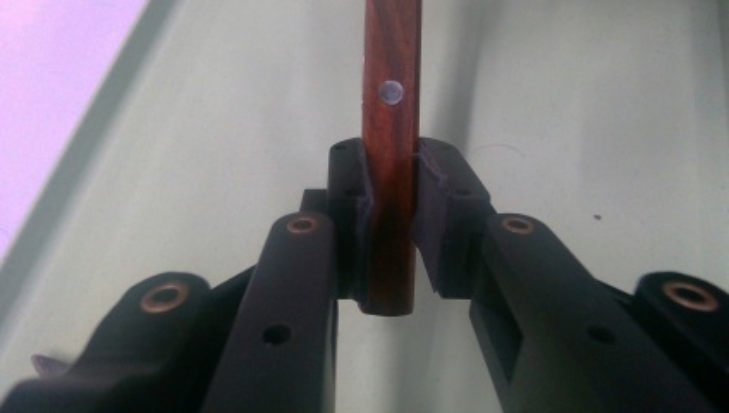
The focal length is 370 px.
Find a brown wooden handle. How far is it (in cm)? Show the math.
Pixel: (391, 98)
Opposite edges: (367, 156), (413, 157)
Apparent size = √((413 − 367)² + (157 − 156)²) = 46 px
Real size ≈ 1.1 cm
Distance = focal length × real size ÷ apparent size = 370 × 1.1 ÷ 46 = 8.8 cm
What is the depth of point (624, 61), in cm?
15.2
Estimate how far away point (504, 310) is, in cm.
7.1
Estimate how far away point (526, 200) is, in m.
0.137
